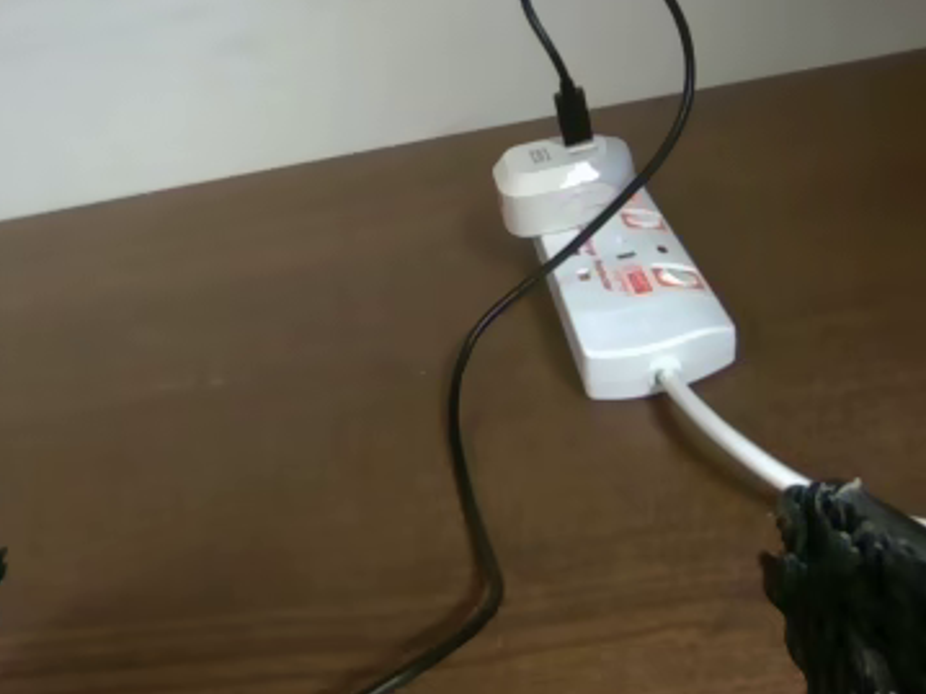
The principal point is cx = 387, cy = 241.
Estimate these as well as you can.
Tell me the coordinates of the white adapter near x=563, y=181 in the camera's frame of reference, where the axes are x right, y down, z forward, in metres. (0.087, -0.030, 0.412)
